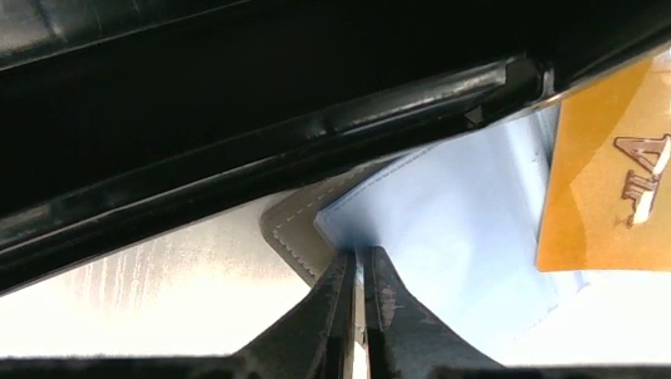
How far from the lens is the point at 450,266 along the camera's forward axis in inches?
6.20

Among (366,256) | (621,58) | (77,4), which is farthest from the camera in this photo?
(366,256)

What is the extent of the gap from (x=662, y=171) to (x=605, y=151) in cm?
1.7

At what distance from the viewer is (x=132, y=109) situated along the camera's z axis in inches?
3.30

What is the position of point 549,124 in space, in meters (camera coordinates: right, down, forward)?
(0.056, -0.017, 0.138)

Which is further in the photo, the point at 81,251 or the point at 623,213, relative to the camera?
the point at 623,213

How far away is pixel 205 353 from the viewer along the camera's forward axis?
14.8 centimetres

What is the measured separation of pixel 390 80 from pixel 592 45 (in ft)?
0.091

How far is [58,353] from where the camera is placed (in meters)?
0.135

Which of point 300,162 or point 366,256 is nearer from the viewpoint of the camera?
point 300,162

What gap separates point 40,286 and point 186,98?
0.221 feet

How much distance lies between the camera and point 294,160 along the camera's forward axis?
0.262 feet

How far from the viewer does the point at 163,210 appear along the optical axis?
0.078m

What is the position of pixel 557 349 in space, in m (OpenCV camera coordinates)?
(0.084, 0.060, 0.200)

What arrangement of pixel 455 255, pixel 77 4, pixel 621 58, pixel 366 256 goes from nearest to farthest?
1. pixel 621 58
2. pixel 77 4
3. pixel 366 256
4. pixel 455 255

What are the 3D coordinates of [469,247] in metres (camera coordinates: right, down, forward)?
(0.039, 0.017, 0.155)

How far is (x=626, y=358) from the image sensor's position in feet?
0.729

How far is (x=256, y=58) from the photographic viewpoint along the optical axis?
8.8 centimetres

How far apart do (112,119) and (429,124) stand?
0.157 ft

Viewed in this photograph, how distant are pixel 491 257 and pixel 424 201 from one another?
3.5cm

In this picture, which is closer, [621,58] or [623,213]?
[621,58]

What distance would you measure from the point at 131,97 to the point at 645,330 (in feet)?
0.711

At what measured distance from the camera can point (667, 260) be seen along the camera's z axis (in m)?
0.155
